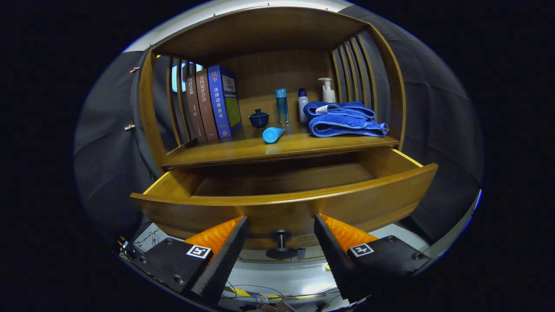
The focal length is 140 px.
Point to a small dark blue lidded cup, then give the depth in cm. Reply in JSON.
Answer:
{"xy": [258, 118], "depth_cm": 44.5}

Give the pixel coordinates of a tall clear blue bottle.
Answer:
(282, 105)

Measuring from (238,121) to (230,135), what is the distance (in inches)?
5.03

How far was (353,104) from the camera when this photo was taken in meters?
0.295

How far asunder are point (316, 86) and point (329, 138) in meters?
0.369

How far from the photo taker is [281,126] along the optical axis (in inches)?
17.65

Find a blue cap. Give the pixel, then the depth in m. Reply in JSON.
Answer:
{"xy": [302, 92], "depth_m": 0.423}

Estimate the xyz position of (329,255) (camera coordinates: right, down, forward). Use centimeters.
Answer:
(3.7, 8.1, 8.1)

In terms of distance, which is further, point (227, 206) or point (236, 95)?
point (236, 95)

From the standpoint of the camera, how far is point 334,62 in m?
0.398

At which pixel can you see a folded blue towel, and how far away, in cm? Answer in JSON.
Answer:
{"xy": [344, 120], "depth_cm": 26.2}

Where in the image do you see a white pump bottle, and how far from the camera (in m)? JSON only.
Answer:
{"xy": [327, 91], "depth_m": 0.414}

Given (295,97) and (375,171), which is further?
(295,97)

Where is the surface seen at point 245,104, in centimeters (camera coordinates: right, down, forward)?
(-14.5, -27.4, 53.4)

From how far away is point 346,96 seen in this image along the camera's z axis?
451 mm

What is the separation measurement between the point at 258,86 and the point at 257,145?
14.82 inches

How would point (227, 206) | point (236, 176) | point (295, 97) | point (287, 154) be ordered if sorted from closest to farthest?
1. point (227, 206)
2. point (287, 154)
3. point (236, 176)
4. point (295, 97)

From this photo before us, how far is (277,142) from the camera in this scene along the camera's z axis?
0.296 meters

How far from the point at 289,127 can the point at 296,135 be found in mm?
110

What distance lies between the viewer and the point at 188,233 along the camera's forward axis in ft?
0.503

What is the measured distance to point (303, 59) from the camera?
428mm

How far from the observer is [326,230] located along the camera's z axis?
0.102m

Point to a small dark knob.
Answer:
[282, 245]
